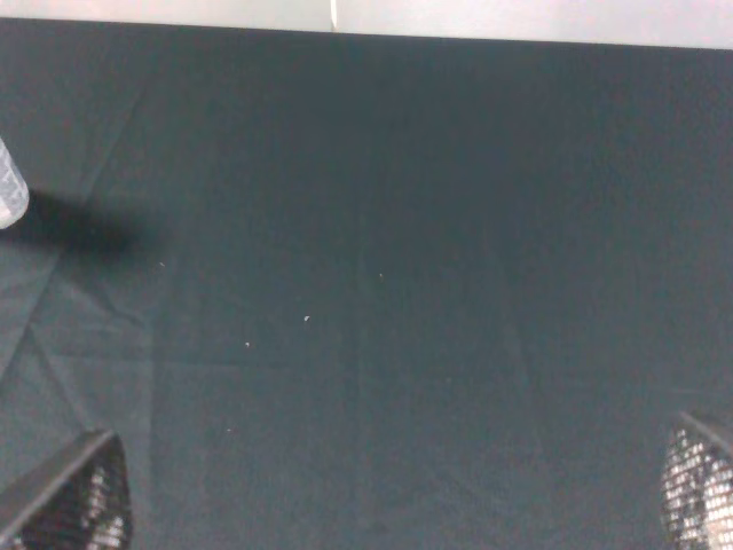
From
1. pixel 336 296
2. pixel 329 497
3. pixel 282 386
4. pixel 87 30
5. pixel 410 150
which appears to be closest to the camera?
pixel 329 497

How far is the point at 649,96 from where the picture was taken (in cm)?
59.3

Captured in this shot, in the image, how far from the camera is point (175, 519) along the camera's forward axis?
0.360 metres

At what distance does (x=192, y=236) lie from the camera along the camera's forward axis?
49.0cm

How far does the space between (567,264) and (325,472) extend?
0.718 ft

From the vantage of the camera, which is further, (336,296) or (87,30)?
(87,30)

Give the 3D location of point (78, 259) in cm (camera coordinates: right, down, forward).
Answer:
(-19.5, -1.4, 47.5)

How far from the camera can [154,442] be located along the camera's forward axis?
1.271 feet

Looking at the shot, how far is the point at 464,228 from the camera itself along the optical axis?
19.43 inches

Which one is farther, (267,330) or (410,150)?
(410,150)

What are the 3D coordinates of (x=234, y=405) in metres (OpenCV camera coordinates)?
(-0.075, 0.073, 0.403)

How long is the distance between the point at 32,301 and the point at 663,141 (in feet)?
1.579

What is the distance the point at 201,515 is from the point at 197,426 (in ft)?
0.169

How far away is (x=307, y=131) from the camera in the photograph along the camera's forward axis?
56.5 centimetres

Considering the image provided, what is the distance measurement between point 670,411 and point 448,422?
127mm

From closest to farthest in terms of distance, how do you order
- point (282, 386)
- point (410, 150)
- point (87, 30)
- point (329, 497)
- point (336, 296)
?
point (329, 497) → point (282, 386) → point (336, 296) → point (410, 150) → point (87, 30)

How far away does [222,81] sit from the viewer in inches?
23.97

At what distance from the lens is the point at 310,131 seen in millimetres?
566

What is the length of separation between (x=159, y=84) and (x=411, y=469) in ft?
1.344

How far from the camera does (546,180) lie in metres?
0.526

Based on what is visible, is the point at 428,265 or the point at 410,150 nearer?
the point at 428,265

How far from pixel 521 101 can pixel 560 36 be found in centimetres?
10.2

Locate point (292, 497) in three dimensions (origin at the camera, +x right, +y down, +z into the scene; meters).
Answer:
(-0.038, 0.115, 0.367)
